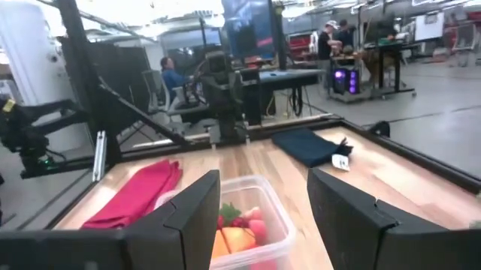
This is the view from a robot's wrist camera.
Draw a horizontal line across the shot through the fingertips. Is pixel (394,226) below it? yes
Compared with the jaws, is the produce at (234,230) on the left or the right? left
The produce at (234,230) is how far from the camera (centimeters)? 32.0
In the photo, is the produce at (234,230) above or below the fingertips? below
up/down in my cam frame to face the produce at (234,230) down
